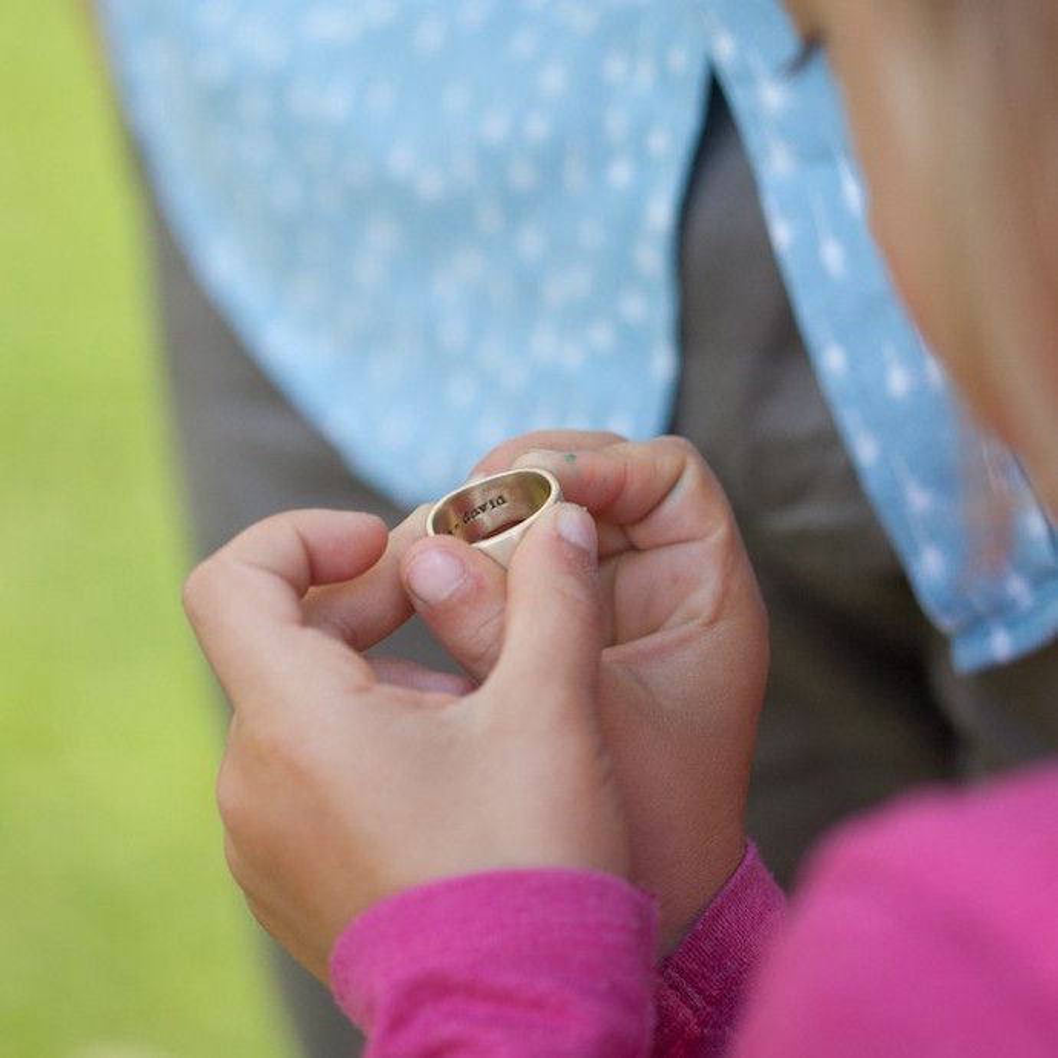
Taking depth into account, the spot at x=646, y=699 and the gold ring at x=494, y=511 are 4.2 centimeters apart.
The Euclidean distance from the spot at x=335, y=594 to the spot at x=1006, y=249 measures 12.7 centimeters.
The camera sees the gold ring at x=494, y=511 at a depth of 45.1 centimeters.
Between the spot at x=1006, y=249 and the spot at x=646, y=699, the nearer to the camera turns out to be the spot at x=1006, y=249.
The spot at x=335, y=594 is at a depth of 44.2 centimeters.
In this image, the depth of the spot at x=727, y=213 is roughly 49.6 centimeters.
